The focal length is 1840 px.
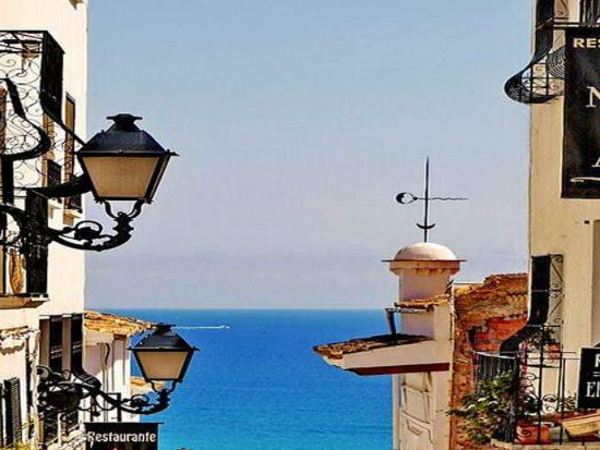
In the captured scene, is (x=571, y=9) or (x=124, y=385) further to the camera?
(x=124, y=385)

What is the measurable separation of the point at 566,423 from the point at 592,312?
3322 millimetres

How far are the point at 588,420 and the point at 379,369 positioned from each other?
10995mm

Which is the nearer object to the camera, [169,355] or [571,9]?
[169,355]

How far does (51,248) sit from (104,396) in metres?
3.79

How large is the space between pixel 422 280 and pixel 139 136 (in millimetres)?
22027

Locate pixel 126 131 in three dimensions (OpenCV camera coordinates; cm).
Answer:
(-101, -54, 1069)

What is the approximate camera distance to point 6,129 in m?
16.3

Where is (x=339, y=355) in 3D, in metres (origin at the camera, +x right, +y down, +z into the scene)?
(0.60, 1.98, 27.72)

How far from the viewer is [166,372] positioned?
1721cm

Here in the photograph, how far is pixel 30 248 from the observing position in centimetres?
1436

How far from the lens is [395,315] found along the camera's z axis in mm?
30809

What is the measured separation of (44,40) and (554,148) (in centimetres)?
881

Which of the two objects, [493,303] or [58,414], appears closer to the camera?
[58,414]

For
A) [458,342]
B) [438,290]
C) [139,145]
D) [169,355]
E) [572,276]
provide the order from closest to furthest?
[139,145]
[169,355]
[572,276]
[458,342]
[438,290]

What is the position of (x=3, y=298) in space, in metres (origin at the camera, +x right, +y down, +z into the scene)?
(-2.37, 0.59, 14.71)

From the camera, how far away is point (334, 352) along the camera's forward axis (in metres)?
28.0

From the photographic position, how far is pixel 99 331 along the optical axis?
26691mm

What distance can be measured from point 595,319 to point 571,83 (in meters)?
8.56

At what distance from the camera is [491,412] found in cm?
1827

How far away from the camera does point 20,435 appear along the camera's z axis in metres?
17.4

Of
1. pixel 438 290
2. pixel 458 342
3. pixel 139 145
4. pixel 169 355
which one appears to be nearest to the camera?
pixel 139 145

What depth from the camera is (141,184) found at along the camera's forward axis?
10.6 meters
